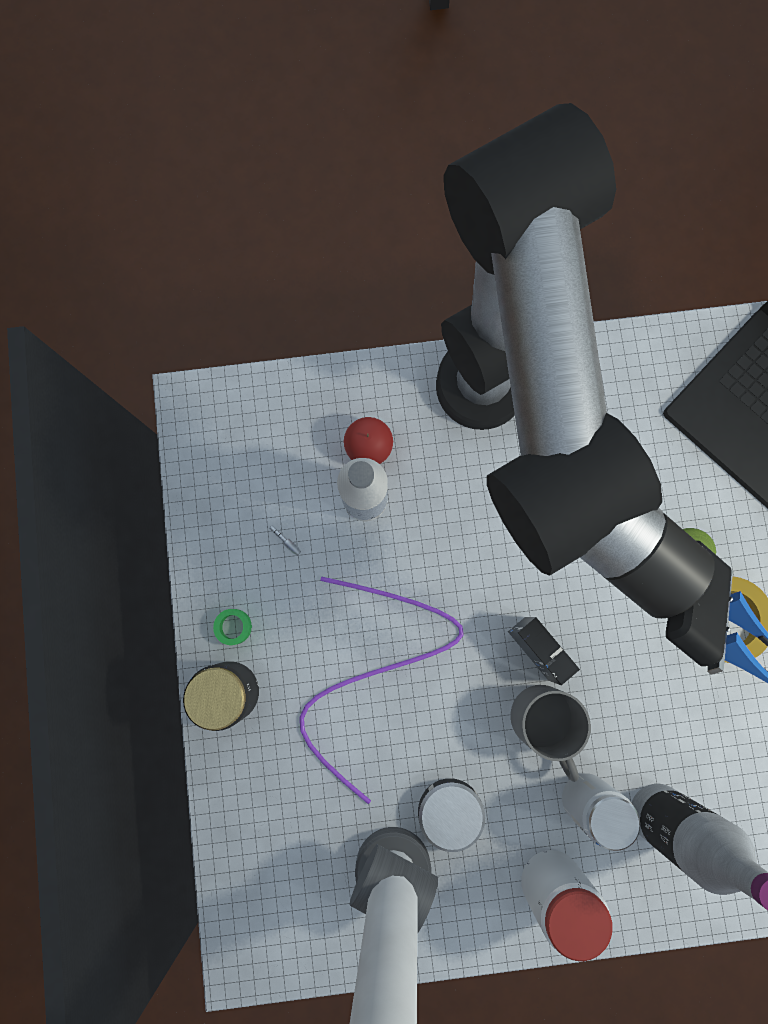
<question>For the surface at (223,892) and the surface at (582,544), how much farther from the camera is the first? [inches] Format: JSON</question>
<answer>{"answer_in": 15.1}</answer>
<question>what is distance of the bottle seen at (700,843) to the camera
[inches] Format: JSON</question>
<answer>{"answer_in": 31.5}</answer>
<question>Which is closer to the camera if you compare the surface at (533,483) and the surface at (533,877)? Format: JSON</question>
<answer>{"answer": "surface at (533,483)"}</answer>
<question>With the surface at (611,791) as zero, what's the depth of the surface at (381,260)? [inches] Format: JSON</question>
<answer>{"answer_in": 42.2}</answer>
